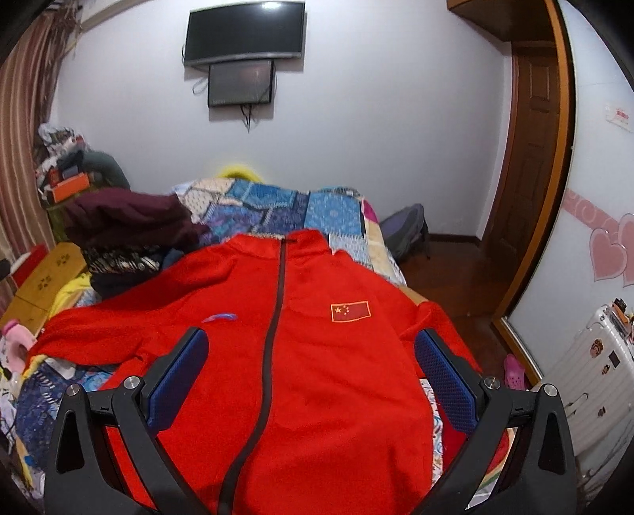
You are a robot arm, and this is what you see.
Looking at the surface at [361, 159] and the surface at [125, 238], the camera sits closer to the surface at [125, 238].
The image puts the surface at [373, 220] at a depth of 86.6 centimeters.
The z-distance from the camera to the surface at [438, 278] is 139.4 centimeters.
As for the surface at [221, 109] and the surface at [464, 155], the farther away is the surface at [464, 155].
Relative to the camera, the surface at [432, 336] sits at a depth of 9.8 centimeters.
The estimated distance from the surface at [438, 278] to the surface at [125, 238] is 156.5 centimeters.
